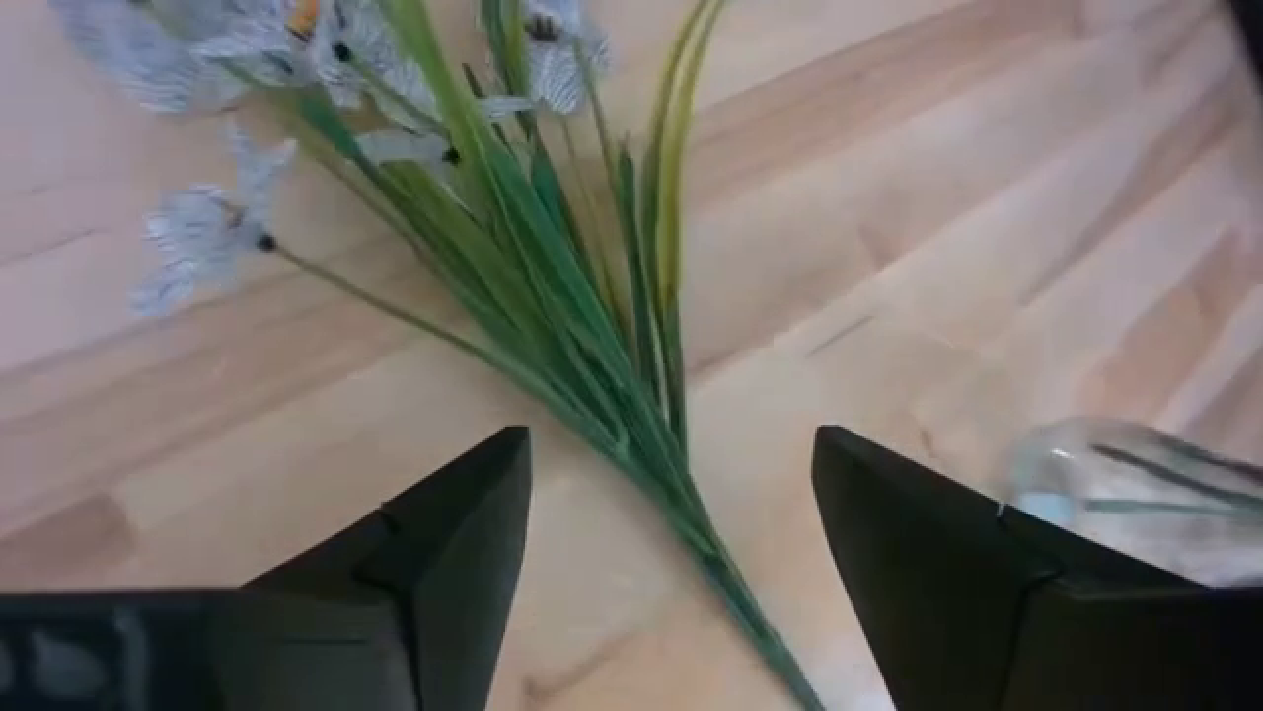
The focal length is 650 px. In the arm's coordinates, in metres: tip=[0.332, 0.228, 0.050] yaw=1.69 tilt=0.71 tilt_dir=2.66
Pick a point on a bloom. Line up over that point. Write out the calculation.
Bloom: pixel (208, 224)
Where the gripper would land: (567, 469)
Error right in the image ≈ -0.082 m
Error up in the image ≈ 0.048 m
Image right, in the arm's axes = (cos(yaw), sin(yaw)) = (cos(1.69), sin(1.69)) = (-0.119, 0.993)
Image up, in the arm's axes = (-sin(yaw), cos(yaw)) = (-0.993, -0.119)
Move = error right * image right + error up * image up = -0.082 * (-0.119, 0.993) + 0.048 * (-0.993, -0.119) = (-0.038, -0.087) m
Goal = tip + move = (0.332, 0.228) + (-0.038, -0.087) = (0.294, 0.141) m
Distance to move = sqrt((-0.038)^2 + (-0.087)^2) = 0.095 m
Lined up before moving (within 0.02 m)? 0.095 >= 0.02, so no
